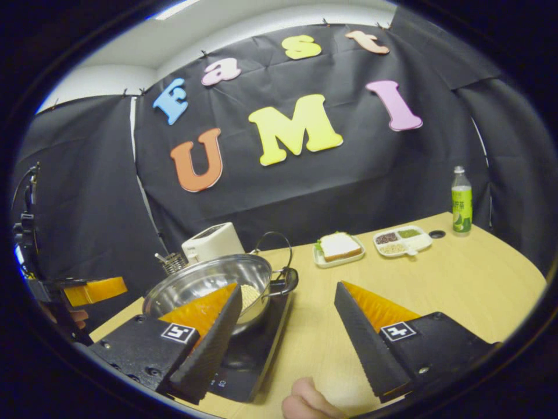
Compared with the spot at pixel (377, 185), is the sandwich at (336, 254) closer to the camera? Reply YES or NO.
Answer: YES
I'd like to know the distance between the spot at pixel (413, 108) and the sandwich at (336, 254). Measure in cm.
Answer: 89.2 cm
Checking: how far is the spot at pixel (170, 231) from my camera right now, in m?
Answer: 0.995 m
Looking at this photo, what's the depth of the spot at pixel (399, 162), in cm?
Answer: 69.0 cm
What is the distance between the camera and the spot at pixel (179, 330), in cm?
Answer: 6.3 cm
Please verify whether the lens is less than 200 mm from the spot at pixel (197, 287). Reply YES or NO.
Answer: NO
